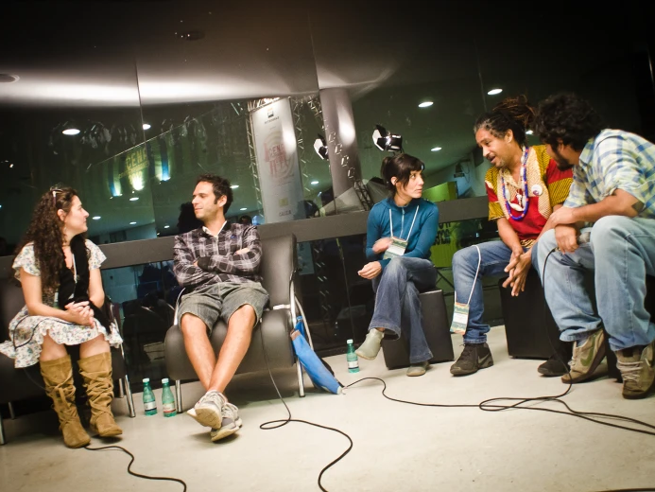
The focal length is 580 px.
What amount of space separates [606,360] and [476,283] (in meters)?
0.73

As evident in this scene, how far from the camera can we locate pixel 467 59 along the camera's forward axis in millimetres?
4503

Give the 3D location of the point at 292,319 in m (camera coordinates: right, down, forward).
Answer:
(-0.19, 0.39, 3.05)

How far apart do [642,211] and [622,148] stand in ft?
0.86

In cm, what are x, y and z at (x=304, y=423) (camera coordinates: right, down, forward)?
(-10, 78, 252)

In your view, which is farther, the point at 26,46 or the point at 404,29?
the point at 404,29

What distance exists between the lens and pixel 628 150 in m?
2.26

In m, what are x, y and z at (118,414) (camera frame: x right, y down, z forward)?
(-1.17, 0.95, 3.21)

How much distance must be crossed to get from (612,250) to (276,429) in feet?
5.05

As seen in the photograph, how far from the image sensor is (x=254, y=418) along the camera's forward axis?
8.90ft

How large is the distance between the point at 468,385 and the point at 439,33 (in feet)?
9.44

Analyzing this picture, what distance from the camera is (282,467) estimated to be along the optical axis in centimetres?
200

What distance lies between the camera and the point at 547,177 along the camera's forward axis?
10.0ft

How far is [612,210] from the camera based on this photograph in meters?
2.24

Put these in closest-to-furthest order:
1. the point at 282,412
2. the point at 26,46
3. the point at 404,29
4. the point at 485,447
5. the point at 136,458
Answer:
the point at 485,447, the point at 136,458, the point at 282,412, the point at 26,46, the point at 404,29

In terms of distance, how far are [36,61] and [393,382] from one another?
310 centimetres

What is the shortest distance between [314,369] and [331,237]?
4.48 ft

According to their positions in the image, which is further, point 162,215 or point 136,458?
point 162,215

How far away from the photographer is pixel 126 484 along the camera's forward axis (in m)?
2.04

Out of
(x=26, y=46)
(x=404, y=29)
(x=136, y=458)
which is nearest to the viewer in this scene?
(x=136, y=458)

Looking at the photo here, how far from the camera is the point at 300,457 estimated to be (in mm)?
2074

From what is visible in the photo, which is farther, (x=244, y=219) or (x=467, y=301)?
(x=244, y=219)

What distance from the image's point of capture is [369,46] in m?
4.38
